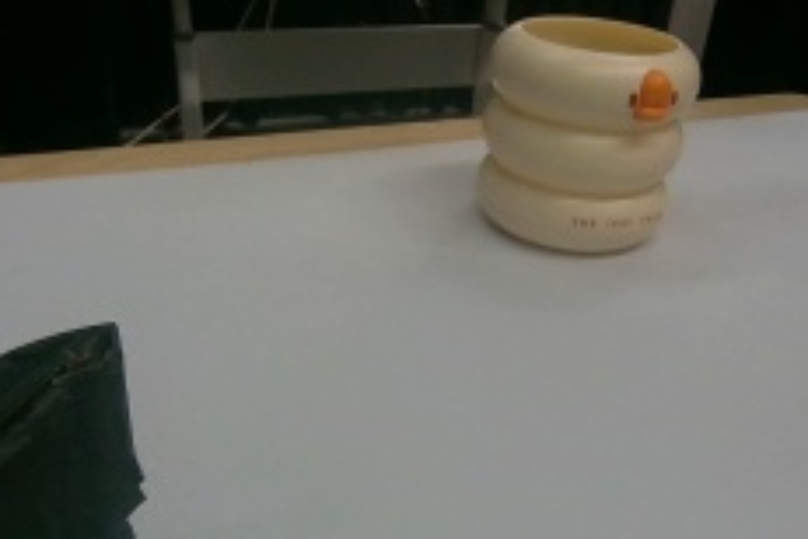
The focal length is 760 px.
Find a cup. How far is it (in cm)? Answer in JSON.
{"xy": [596, 78], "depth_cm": 33.9}
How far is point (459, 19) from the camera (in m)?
2.018
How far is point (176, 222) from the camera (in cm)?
38.7
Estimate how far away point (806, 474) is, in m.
0.263
